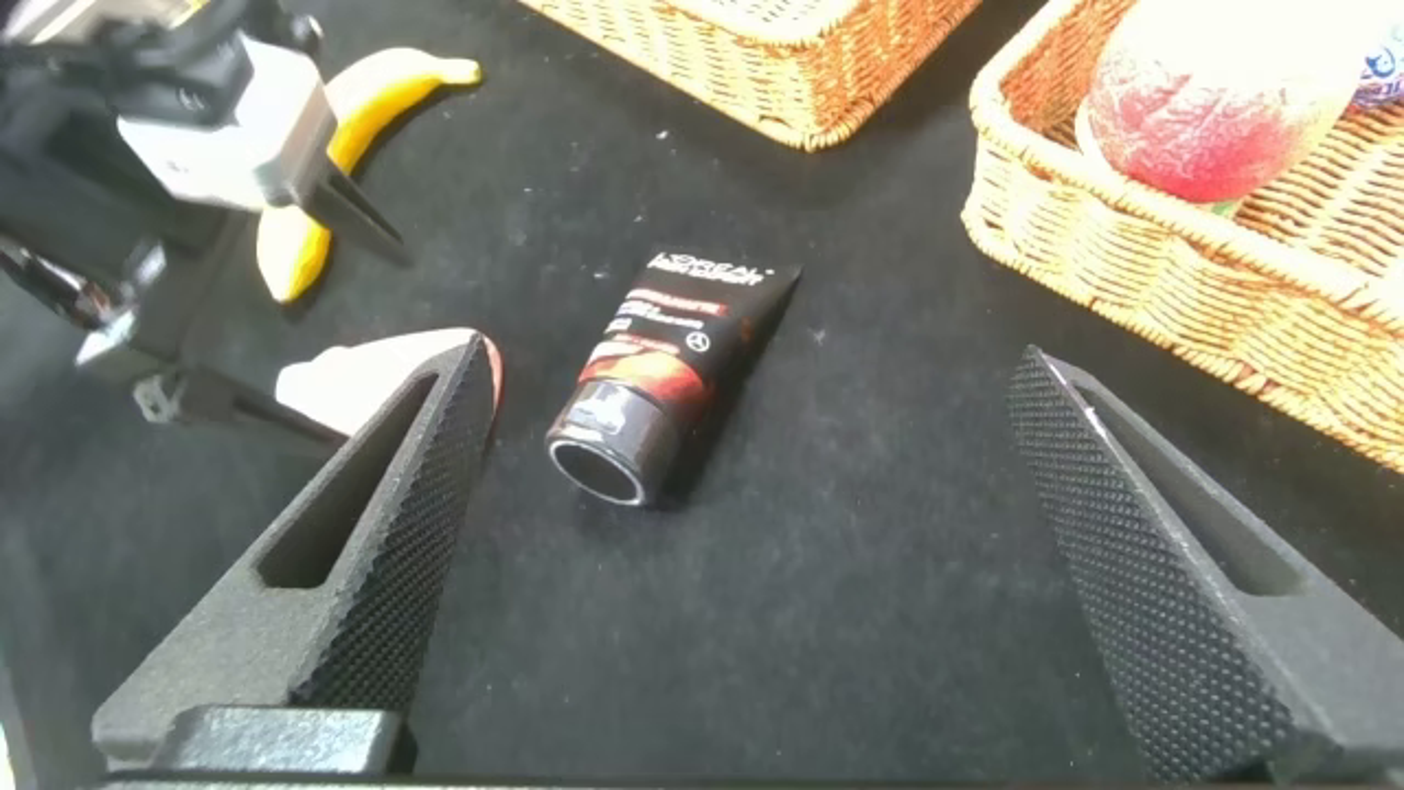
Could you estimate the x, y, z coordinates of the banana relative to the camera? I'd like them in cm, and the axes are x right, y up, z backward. -18.6, 20.3, -43.9
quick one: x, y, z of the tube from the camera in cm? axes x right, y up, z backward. 0.1, 4.1, -30.1
